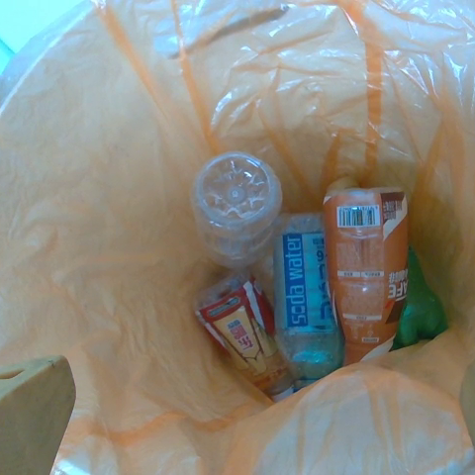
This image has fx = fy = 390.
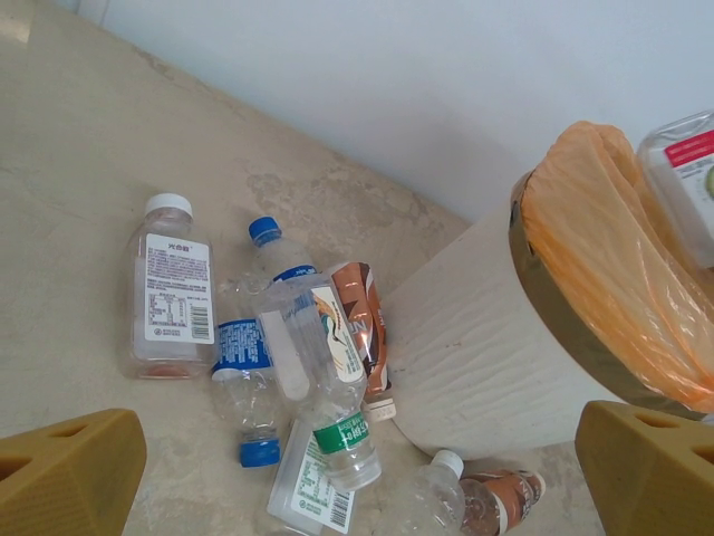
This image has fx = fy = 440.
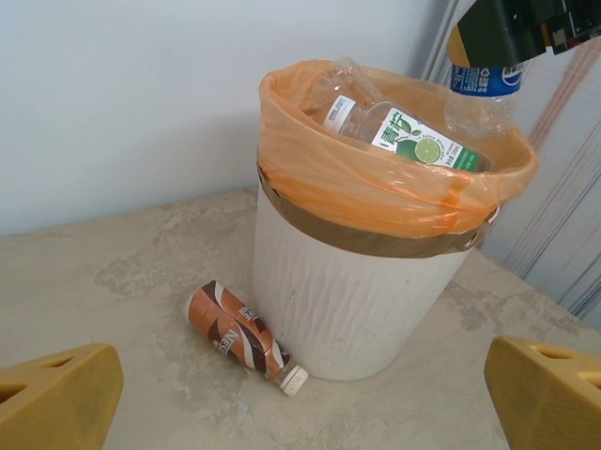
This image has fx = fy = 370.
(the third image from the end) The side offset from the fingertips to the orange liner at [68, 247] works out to 12cm to the left.
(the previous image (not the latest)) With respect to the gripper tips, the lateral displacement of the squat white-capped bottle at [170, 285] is 15cm to the left.
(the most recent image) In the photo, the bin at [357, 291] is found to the right of the gripper.
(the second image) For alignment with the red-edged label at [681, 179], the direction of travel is right.
